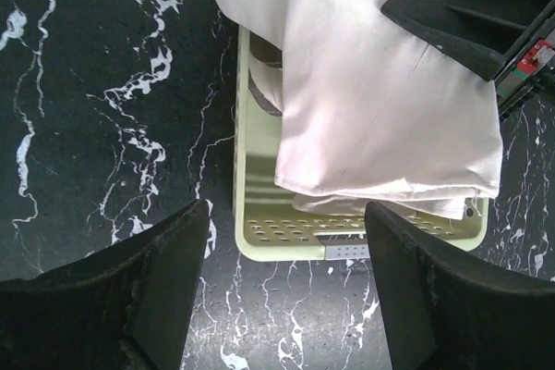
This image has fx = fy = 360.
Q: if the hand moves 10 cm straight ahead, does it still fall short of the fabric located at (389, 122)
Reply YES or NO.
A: NO
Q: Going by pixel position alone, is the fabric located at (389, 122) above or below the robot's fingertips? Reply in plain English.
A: In the image, the fabric located at (389, 122) is above the robot's fingertips.
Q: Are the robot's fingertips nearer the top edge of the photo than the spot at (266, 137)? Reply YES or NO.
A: NO.
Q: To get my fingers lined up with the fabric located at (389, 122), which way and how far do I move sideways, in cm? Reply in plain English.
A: Compared with the fingertips, the fabric located at (389, 122) sits off to the side by 5.8 cm to the right.
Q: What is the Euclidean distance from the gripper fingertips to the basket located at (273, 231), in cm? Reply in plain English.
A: The straight-line distance between the gripper tips and the basket is 13.9 cm.
